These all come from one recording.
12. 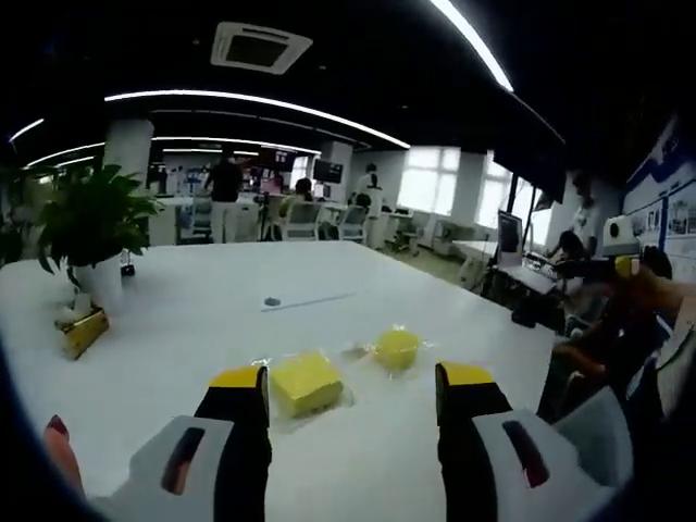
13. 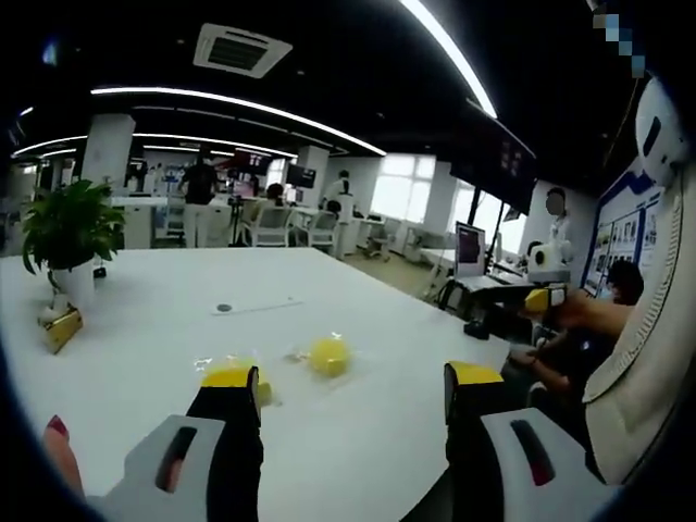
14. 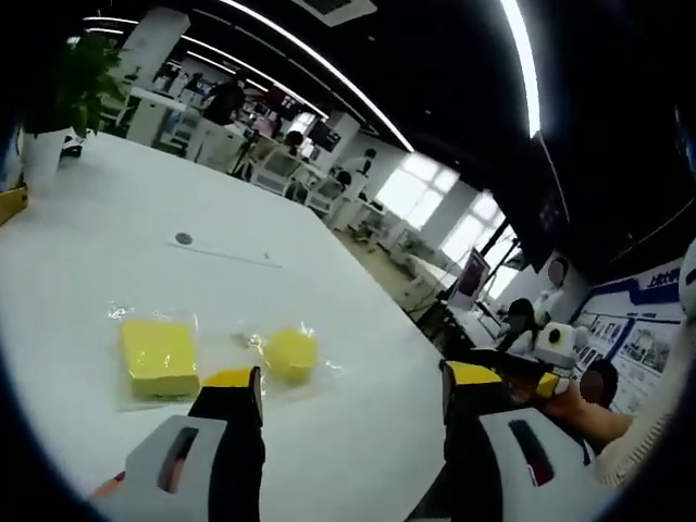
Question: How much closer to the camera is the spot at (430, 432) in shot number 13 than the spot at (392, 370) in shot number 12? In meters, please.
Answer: 0.088 m

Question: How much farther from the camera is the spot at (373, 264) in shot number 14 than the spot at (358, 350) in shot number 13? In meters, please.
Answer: 3.673 m

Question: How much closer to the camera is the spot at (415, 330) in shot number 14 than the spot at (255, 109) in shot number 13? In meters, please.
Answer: 3.215 m

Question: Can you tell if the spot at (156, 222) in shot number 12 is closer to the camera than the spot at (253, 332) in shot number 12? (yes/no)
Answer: no

